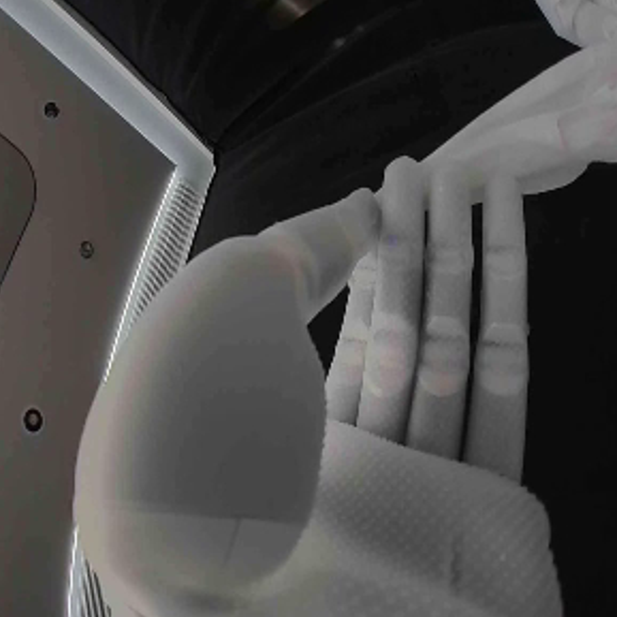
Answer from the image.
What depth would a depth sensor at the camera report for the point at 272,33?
38.1 inches
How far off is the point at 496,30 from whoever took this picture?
24.4 inches
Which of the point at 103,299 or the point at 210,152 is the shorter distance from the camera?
the point at 103,299
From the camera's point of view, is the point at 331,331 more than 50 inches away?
no
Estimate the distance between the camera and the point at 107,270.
40.8 inches
